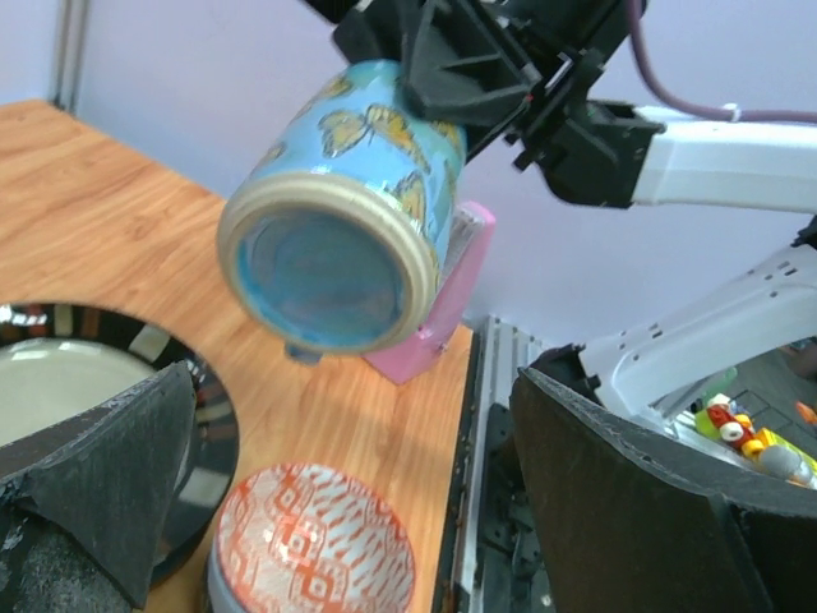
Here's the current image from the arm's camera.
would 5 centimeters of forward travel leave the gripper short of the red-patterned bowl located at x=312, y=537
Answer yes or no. no
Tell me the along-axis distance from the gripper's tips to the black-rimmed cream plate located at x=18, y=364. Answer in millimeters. 132
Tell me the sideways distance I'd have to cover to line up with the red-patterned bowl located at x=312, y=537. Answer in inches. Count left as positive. +1.1
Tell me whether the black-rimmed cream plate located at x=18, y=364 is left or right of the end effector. left
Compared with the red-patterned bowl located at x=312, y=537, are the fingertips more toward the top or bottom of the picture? top
